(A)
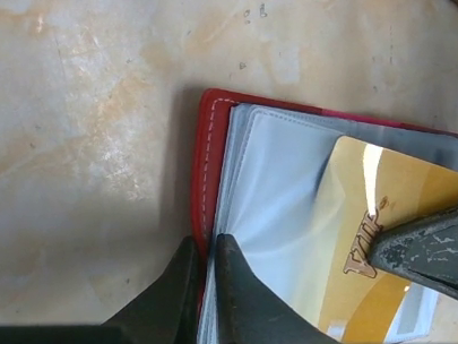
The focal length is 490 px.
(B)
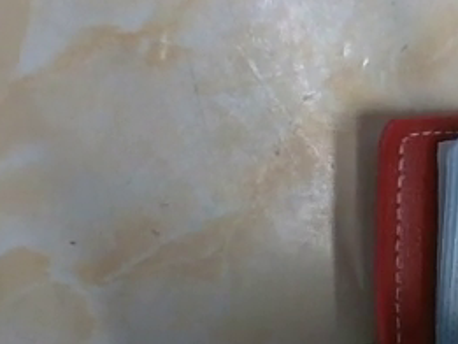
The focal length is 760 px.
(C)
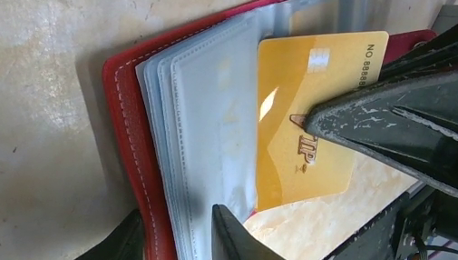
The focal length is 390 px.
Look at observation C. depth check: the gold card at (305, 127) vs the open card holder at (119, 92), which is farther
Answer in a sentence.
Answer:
Between the gold card at (305, 127) and the open card holder at (119, 92), the greater distance from the camera belongs to the gold card.
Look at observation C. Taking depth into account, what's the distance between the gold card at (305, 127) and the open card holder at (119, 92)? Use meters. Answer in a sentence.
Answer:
A straight line from the gold card at (305, 127) to the open card holder at (119, 92) would be 0.096 m long.
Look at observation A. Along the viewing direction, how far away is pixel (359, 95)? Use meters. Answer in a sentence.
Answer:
The camera sees pixel (359, 95) at a depth of 0.196 m.
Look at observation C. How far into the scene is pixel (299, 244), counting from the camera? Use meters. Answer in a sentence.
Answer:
From the lens, pixel (299, 244) is about 0.260 m away.
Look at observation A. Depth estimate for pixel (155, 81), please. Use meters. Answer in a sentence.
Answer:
The z-distance from the camera to pixel (155, 81) is 0.139 m.
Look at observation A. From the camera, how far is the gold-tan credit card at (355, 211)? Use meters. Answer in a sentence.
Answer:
Seen from the camera, the gold-tan credit card at (355, 211) lies at a depth of 0.184 m.
